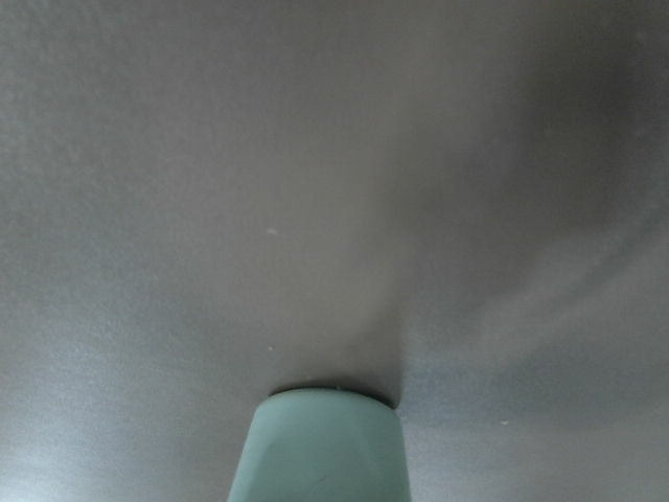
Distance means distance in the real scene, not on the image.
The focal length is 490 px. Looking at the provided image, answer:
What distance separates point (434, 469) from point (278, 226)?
0.214 m

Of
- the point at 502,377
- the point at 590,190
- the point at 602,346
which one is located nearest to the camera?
the point at 590,190

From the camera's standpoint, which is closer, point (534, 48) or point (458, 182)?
point (534, 48)

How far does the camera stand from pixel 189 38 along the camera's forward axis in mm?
67

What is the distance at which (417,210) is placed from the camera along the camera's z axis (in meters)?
0.093

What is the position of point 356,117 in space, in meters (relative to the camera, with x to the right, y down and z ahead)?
(0.003, -0.021, 0.076)

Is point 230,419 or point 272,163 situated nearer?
point 272,163

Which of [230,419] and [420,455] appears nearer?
[230,419]

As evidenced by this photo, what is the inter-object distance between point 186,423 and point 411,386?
0.383 ft

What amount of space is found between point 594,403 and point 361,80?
15.0 cm

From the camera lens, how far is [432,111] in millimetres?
74

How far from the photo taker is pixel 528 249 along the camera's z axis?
10.0 centimetres

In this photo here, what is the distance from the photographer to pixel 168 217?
10.0cm

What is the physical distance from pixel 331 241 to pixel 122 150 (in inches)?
1.71

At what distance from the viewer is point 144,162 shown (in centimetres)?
8.7

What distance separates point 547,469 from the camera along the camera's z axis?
24.6 centimetres

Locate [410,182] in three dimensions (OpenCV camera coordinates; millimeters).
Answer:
(13, -13, 87)

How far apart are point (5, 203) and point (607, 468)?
0.270 meters

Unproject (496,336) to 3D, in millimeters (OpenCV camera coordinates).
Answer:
(44, 22, 132)

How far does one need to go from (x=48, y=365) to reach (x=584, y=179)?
183mm

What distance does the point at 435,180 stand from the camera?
0.281ft

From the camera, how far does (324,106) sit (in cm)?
7.5

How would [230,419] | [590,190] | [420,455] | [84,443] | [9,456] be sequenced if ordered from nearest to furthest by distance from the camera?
1. [590,190]
2. [230,419]
3. [420,455]
4. [84,443]
5. [9,456]
